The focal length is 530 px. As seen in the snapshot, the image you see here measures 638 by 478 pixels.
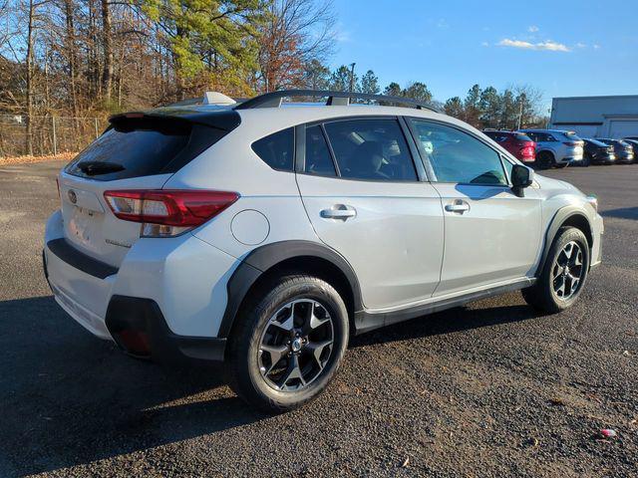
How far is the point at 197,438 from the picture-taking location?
2750 millimetres

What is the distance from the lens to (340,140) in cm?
329

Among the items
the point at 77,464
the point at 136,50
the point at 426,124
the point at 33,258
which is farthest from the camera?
the point at 136,50

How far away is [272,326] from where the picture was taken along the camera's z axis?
9.47ft

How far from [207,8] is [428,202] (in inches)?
1032

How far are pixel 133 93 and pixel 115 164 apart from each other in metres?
27.4

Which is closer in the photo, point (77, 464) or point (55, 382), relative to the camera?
point (77, 464)

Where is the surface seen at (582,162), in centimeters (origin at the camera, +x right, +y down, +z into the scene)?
(1392, -403, 2780)

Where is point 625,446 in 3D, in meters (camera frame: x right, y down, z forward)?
(1.57, 1.07, 2.71)

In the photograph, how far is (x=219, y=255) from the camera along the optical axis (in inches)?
103

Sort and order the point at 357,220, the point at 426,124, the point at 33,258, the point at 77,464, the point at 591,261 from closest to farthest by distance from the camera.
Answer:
1. the point at 77,464
2. the point at 357,220
3. the point at 426,124
4. the point at 591,261
5. the point at 33,258

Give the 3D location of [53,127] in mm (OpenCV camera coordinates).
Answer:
(-11776, -4927, 23344)

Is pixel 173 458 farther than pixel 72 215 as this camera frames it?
No

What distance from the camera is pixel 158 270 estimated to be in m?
2.51

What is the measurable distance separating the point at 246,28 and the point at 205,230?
27707 mm

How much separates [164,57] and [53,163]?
10.3m

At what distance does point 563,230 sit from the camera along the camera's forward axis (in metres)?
4.61

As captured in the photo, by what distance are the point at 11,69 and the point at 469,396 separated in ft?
80.8

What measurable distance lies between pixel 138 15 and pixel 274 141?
26676 mm

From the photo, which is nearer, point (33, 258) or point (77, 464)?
point (77, 464)

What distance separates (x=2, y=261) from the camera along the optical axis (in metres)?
5.91

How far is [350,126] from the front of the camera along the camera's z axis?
3.39 meters

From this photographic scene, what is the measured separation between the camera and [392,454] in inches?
103
